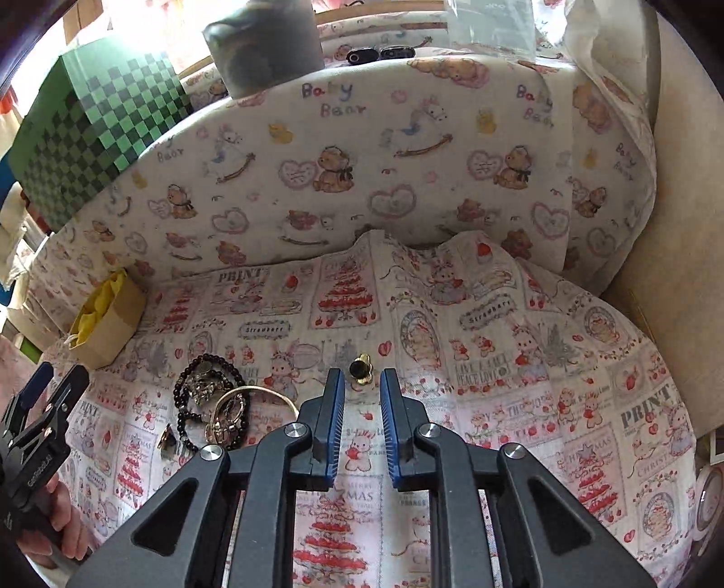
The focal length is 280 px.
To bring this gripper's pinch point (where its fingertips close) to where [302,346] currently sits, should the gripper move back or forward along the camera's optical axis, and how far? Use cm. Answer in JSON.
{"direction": "forward", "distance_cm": 5.4}

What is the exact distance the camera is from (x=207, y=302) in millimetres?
233

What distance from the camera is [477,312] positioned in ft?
0.57

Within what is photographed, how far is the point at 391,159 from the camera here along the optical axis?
16.8 centimetres

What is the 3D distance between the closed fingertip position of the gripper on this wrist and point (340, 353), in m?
0.05

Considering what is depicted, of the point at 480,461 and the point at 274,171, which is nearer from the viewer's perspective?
the point at 480,461

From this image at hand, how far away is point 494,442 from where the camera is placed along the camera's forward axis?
0.418 ft

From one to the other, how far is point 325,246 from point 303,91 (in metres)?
0.13

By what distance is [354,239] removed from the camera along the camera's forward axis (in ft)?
0.74

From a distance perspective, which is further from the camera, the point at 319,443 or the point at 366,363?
the point at 366,363

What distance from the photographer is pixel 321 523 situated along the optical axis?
0.11m

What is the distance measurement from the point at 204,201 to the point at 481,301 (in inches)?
8.81

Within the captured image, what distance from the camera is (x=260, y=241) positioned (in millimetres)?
228

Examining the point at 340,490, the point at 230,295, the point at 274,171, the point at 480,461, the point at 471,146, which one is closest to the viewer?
the point at 480,461

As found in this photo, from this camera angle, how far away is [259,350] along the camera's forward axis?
0.19 meters

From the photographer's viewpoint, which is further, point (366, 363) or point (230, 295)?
point (230, 295)

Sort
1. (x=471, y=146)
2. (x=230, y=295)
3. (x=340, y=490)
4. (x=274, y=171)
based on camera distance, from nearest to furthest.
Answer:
1. (x=340, y=490)
2. (x=471, y=146)
3. (x=274, y=171)
4. (x=230, y=295)

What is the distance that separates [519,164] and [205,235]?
0.27 metres

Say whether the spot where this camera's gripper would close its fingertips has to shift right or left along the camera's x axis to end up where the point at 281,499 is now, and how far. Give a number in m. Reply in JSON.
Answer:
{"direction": "left", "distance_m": 0.019}

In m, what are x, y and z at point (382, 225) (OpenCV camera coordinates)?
(0.016, -0.063, 0.213)

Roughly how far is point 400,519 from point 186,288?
281 mm

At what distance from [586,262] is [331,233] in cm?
25.9

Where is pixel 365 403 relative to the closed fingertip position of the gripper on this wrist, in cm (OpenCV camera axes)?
(0.1, 1.9, 2.2)

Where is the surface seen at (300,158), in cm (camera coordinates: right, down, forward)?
(-4.2, -9.9, 16.7)

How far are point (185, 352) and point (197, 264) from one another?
100 mm

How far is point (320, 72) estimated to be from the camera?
12.7 centimetres

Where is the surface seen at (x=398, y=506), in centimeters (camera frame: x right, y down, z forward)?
(1.8, 9.9, 10.9)
